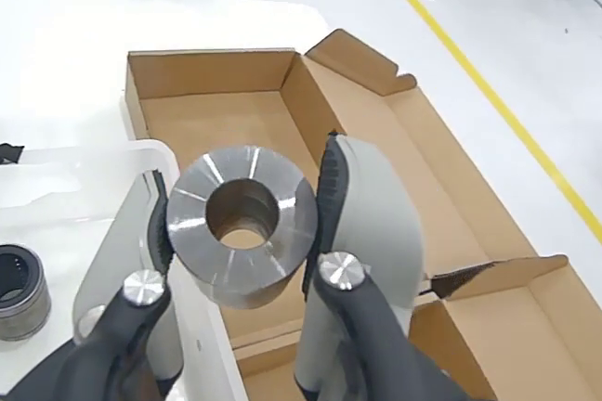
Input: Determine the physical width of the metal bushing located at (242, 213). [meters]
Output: Just about 0.038 meters.
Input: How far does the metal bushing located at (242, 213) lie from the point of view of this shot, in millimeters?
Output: The camera is 126 millimeters from the metal bushing located at (242, 213).
